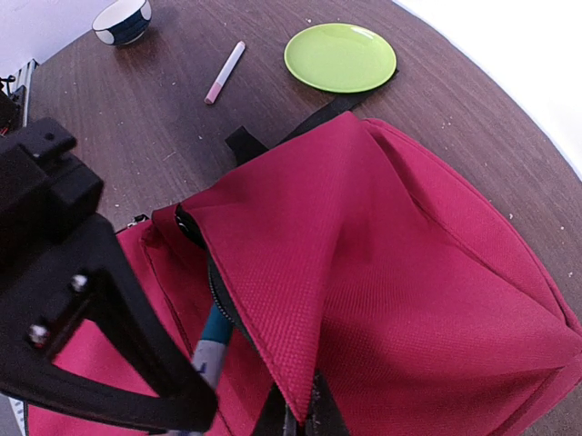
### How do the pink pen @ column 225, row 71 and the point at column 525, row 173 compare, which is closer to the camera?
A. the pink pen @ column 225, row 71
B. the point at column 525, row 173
B. the point at column 525, row 173

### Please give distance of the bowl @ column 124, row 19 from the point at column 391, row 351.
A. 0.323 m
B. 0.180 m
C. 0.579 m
C. 0.579 m

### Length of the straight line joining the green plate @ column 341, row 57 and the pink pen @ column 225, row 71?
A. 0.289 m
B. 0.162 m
B. 0.162 m

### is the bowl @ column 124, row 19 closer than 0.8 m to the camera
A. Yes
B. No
A. Yes

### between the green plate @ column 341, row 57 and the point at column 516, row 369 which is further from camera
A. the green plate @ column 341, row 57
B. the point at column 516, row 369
A. the green plate @ column 341, row 57

